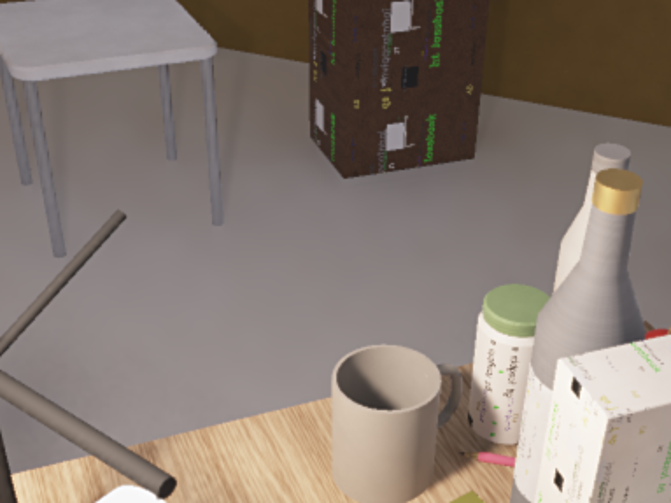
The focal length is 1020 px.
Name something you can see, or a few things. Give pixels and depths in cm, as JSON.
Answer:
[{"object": "jar", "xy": [503, 361], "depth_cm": 80.6}]

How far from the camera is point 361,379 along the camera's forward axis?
0.827 meters

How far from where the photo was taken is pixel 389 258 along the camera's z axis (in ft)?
8.030

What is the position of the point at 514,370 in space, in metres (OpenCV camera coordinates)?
(0.144, 0.096, 0.808)

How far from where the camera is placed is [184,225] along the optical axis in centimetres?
256.8

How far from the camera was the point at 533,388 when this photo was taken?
27.81 inches

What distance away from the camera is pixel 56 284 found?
2.100 ft

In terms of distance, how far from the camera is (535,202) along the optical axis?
106.11 inches

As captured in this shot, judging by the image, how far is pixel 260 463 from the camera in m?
0.840

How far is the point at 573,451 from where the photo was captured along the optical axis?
0.637 m
